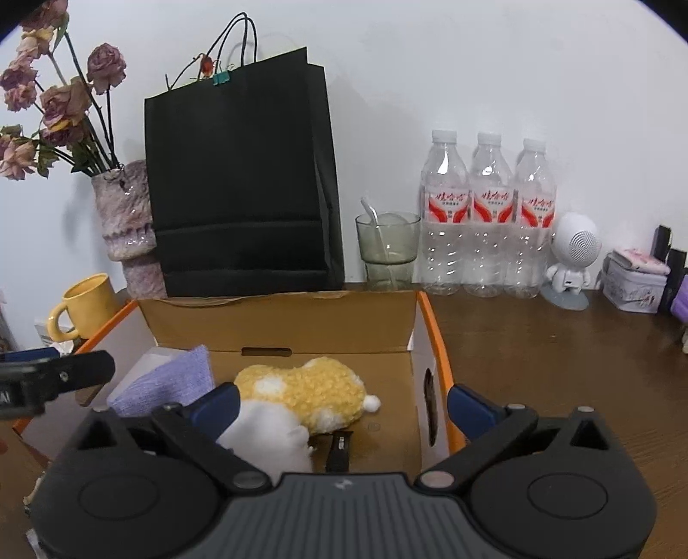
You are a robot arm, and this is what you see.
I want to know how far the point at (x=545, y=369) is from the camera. 282mm
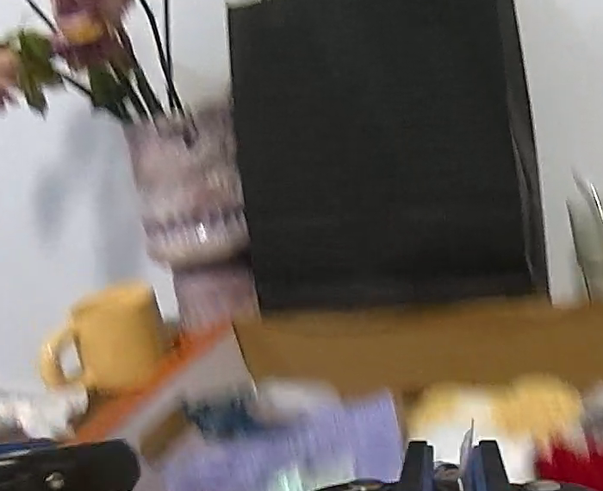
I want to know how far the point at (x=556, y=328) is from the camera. 395mm
